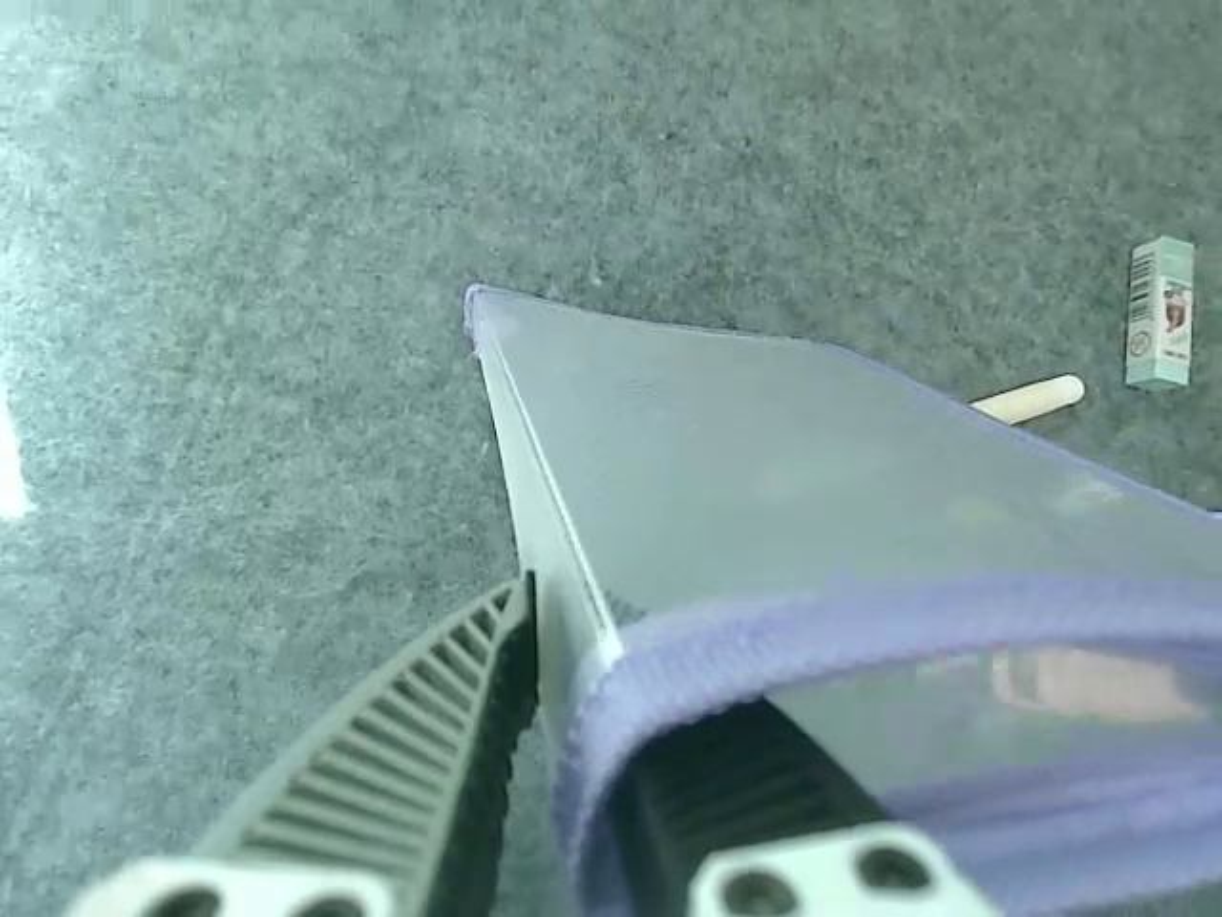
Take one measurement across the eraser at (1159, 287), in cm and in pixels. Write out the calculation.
True size ≈ 5.1 cm
Opposite edges: (1157, 383), (1161, 236)
Size in pixels = sqrt((1161 - 1157)^2 + (383 - 236)^2) = 147 px
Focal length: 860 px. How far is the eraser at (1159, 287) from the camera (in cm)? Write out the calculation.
Depth = focal length * true size / size in pixels = 860 * 5.1 / 147 = 29.8 cm
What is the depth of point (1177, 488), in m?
0.312
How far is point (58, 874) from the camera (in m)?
0.239
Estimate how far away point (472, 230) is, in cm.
25.0
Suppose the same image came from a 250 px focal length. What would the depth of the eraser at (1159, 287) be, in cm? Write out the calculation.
Depth = focal length * true size / size in pixels = 250 * 5.1 / 147 = 8.7 cm
